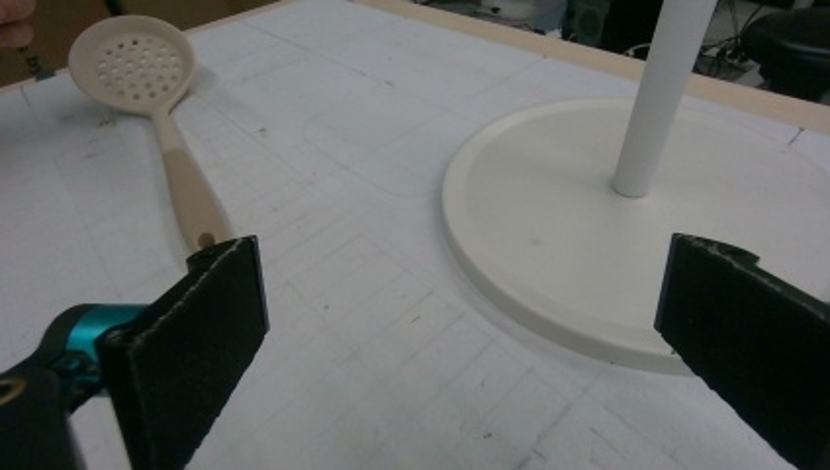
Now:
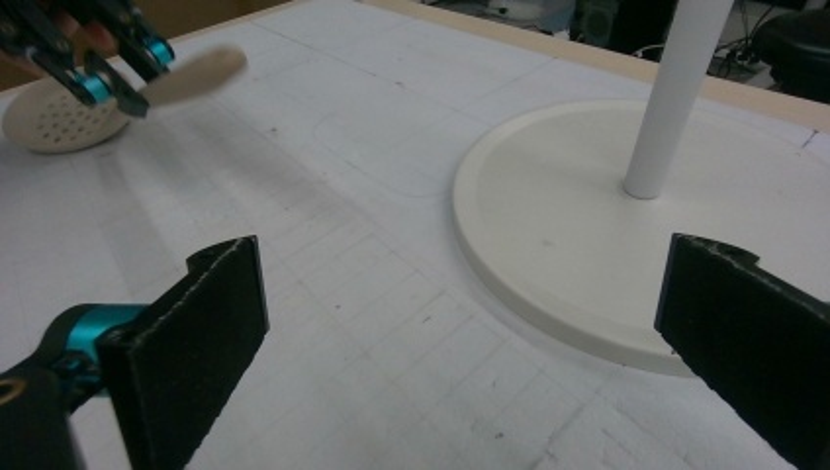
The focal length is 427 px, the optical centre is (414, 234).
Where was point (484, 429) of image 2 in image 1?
[473, 429]
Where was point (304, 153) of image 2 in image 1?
[293, 153]
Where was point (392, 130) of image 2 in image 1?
[382, 129]
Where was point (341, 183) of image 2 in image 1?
[331, 182]
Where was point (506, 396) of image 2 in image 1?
[494, 396]
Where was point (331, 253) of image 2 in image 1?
[320, 253]
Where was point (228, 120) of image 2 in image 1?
[217, 120]
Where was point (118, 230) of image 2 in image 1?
[104, 231]
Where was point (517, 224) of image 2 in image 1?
[507, 223]
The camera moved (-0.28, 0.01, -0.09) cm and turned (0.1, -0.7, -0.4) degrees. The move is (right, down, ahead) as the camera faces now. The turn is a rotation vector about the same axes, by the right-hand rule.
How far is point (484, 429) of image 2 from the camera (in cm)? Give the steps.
In image 1: (473, 429)
Lens distortion: small
Corrected for the turn = (473, 429) rotated by (-0.1, 0.7, 0.4) degrees = (477, 431)
Disparity in x = 477 - 484 = -7 px, too small to triangulate
Depth by eye: about 15.8 cm
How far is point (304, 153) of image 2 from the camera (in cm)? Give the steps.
In image 1: (293, 153)
Lens distortion: small
Corrected for the turn = (293, 153) rotated by (-0.1, 0.7, 0.4) degrees = (299, 153)
Disparity in x = 299 - 304 = -5 px, too small to triangulate
Depth by eye: about 31.2 cm
